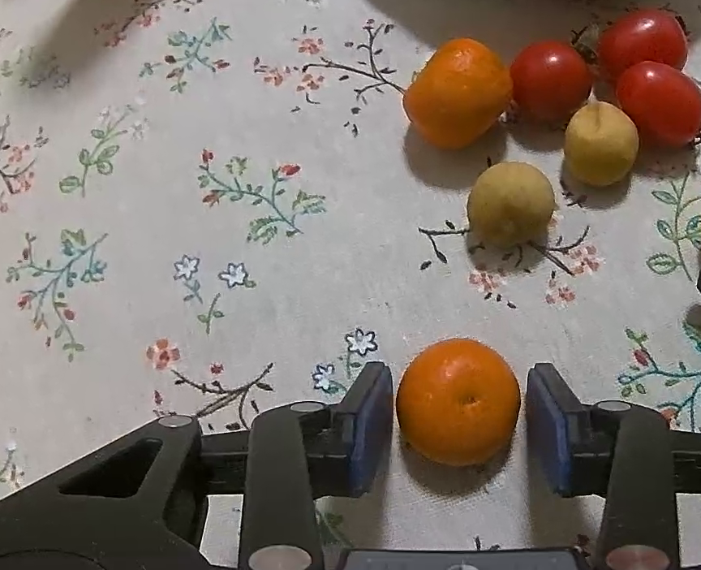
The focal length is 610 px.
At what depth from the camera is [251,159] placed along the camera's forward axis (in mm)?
213

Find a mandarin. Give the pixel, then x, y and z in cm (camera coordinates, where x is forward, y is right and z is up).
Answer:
[458,400], at (14.1, 2.5, -2.8)

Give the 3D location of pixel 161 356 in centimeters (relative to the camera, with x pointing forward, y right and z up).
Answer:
(18.7, -6.1, -2.3)

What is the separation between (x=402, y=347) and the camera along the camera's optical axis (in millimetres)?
176

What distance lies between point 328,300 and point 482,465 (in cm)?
6.7

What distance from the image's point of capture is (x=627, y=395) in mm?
158

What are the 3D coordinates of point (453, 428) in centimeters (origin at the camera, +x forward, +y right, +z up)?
(14.0, 2.4, -3.4)

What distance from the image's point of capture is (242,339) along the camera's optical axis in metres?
0.18

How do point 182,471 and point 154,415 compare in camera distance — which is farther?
point 154,415

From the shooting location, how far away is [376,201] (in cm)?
19.8

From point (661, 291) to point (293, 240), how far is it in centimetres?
11.8

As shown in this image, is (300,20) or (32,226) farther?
(300,20)

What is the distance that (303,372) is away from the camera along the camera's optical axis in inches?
7.00

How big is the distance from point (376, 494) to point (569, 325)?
7.4cm

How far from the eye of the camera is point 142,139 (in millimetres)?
226

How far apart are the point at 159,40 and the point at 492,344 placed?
19.8 centimetres

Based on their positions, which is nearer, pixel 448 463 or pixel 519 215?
pixel 448 463

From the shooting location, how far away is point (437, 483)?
0.16 meters
